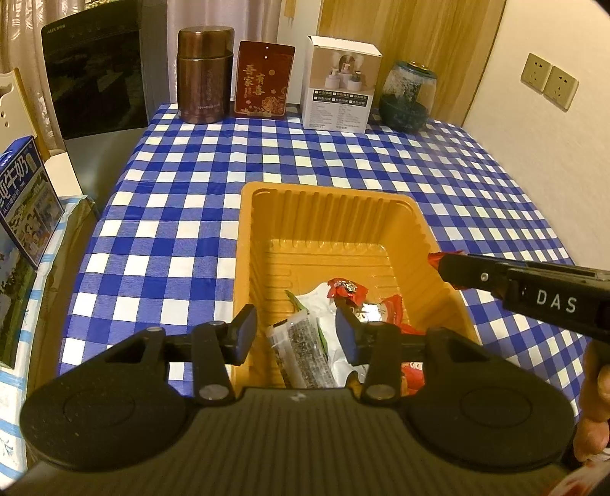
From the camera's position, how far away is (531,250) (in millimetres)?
403

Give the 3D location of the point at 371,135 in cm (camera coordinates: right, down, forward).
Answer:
(16.0, -23.0, 57.1)

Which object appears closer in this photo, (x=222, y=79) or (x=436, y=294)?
(x=436, y=294)

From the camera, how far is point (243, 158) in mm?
452

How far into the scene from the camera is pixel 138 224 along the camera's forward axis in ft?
1.069

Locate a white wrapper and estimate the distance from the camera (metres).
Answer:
(324, 305), 0.271 metres

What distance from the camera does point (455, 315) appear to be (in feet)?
0.786

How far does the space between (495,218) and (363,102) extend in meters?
0.346

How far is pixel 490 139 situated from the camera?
63.8cm

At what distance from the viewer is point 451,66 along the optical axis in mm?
584

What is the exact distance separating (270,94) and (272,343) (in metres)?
0.478

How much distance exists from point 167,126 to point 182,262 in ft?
1.136

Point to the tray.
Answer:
(263,244)

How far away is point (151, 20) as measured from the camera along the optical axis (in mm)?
505

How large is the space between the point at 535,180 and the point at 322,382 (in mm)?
692

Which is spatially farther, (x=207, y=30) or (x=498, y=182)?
(x=498, y=182)

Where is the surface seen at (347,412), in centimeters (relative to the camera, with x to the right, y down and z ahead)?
(1.1, 3.7, 5.4)

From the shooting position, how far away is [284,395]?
5.9cm
